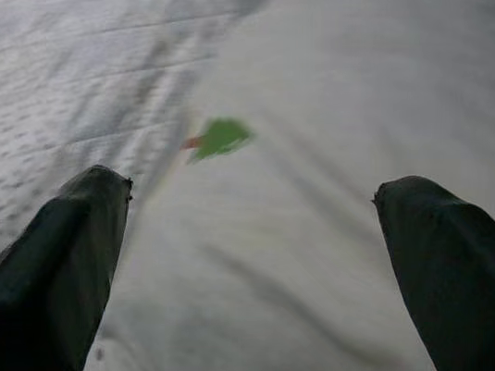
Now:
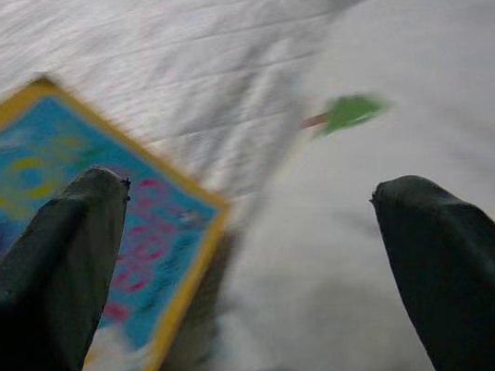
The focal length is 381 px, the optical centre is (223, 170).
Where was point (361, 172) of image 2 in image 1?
[226, 203]
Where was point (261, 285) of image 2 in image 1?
[133, 314]
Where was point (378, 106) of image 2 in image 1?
[245, 135]
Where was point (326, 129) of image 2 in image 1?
[199, 155]
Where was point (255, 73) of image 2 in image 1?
[160, 73]
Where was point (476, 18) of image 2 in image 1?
[343, 48]
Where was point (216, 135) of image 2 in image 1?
[116, 141]
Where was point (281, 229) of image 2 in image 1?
[153, 258]
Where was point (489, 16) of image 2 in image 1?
[354, 47]
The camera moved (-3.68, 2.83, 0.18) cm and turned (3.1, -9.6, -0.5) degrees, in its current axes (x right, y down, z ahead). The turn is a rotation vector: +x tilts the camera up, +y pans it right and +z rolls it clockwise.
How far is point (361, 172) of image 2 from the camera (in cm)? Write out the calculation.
Same point in image 1: (226, 203)
Lens distortion: small
Corrected for the turn = (226, 203) rotated by (-3.1, 9.6, 0.5) degrees = (290, 225)
Parallax in x = 290 - 361 = -71 px
Pixels from centre = 290 - 223 = 67 px
Depth = (focal length * move right - pixels from centre * move ahead) / parallax = (381 * (-3.68) - 67 * 0.18) / (-71) = (-1402.08 - 12.06) / (-71) = -1414.14 / (-71) = 19.9 cm
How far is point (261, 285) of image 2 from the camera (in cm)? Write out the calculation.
Same point in image 1: (133, 314)
Lens distortion: small
Corrected for the turn = (133, 314) rotated by (-3.1, 9.6, 0.5) degrees = (196, 334)
Parallax in x = 196 - 261 = -65 px
Pixels from centre = 196 - 223 = -27 px
Depth = (focal length * move right - pixels from centre * move ahead) / parallax = (381 * (-3.68) - (-27) * 0.18) / (-65) = (-1402.08 - (-4.86)) / (-65) = -1397.22 / (-65) = 21.5 cm
